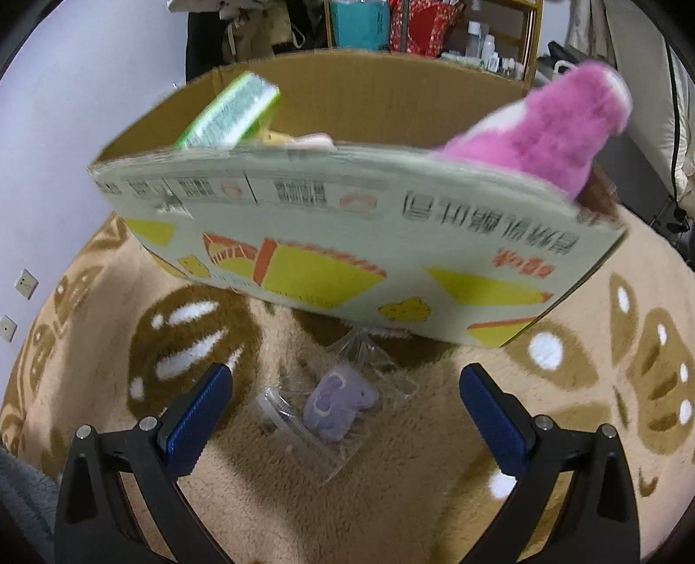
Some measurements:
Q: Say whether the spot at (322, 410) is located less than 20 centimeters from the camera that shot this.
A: Yes
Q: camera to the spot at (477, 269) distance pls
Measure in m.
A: 0.086 meters
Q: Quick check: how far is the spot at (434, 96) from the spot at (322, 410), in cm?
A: 21.1 centimeters
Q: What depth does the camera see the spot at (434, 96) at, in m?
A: 0.150 meters
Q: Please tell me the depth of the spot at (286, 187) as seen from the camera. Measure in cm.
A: 7.6 centimeters
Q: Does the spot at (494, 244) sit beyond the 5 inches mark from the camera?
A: No
